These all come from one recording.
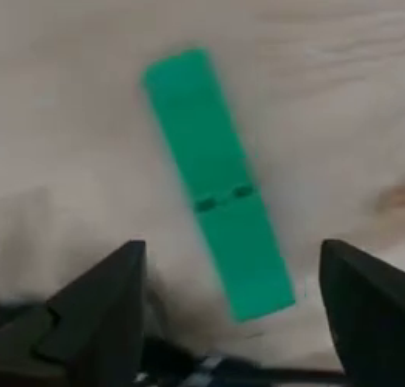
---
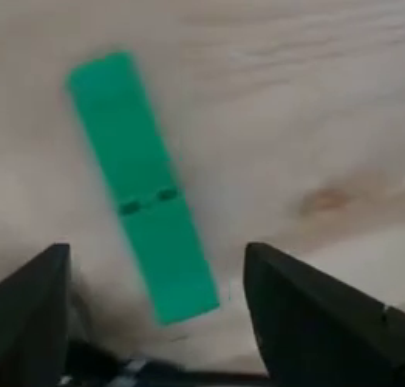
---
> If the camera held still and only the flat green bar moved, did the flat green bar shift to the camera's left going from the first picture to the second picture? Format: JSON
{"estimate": "yes"}
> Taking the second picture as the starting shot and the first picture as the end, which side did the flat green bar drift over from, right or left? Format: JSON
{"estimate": "left"}
